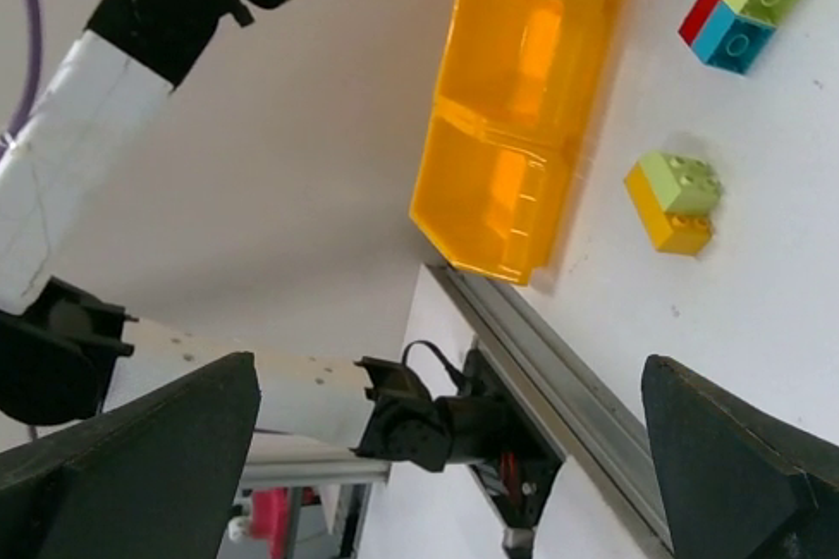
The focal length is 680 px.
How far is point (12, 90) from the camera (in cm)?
64.6
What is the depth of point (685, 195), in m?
0.41
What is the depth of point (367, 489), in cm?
104.3
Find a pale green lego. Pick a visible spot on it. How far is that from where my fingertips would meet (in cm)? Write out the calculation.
Where the fingertips would meet: at (447, 369), depth ≈ 14.9 cm
Pale green lego: at (686, 184), depth ≈ 40.6 cm
Ahead = object depth − fingertip depth = 40.6 − 14.9 = 25.7 cm
Right of the fingertips ≈ 13.4 cm
Down from the fingertips ≈ -7.8 cm
Distance = √(ahead² + right² + down²) = √(25.7² + 13.4² + (-7.8)²) = 30.0 cm
